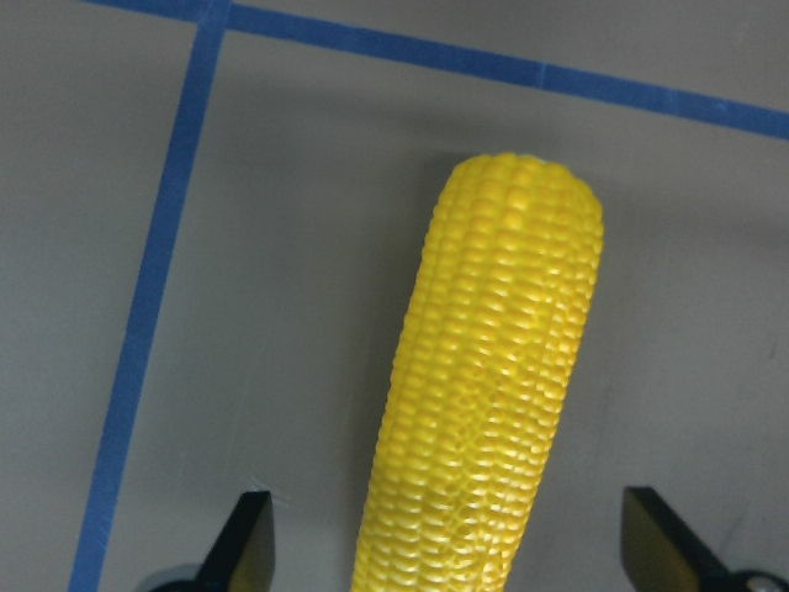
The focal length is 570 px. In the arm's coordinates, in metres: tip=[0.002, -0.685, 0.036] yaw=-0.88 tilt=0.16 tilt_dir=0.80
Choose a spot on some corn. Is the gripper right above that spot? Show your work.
Corn: at (513, 243)
Where the gripper would land: (442, 502)
Error right in the picture ~ 0.019 m
Error up in the picture ~ 0.071 m
Picture right, in the arm's axes = (cos(yaw), sin(yaw)) = (cos(-0.88), sin(-0.88)) = (0.637, -0.771)
Picture up, in the arm's axes = (-sin(yaw), cos(yaw)) = (0.771, 0.637)
Move = error right * picture right + error up * picture up = 0.019 * (0.637, -0.771) + 0.071 * (0.771, 0.637) = (0.067, 0.031) m
New position = tip + move = (0.002, -0.685) + (0.067, 0.031) = (0.069, -0.654) m
Length of the move = sqrt(0.067**2 + 0.031**2) = 0.074 m
Lined up (within 0.02 m)? 0.074 >= 0.02, so no
